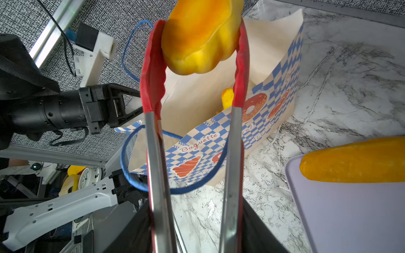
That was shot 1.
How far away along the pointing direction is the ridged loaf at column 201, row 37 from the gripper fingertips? 0.048 m
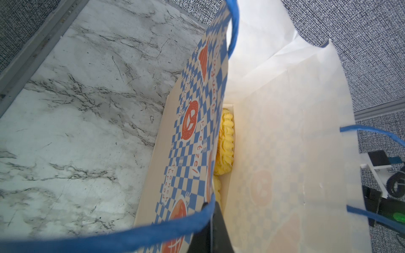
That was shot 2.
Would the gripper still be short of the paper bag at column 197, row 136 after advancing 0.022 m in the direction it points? yes
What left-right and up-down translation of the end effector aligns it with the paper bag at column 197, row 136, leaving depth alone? left by 0.006 m, then up by 0.032 m
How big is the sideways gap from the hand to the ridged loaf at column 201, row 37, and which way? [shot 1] right by 0.005 m
